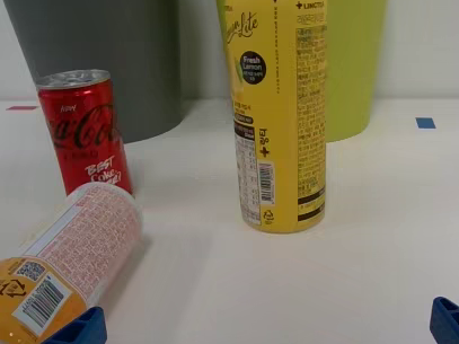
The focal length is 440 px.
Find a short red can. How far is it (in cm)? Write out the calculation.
Location: (81, 116)
Endpoints: (53, 141), (116, 128)
Apparent size = sqrt((116 - 53)^2 + (141 - 128)^2) = 64 px
Real size ≈ 4.6 cm
Depth = focal length * real size / apparent size = 440 * 4.6 / 64 = 31.6 cm
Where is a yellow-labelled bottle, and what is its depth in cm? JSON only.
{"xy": [275, 17], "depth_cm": 24.6}
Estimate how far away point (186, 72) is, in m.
0.63
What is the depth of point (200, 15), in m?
0.58
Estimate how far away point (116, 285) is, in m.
0.28
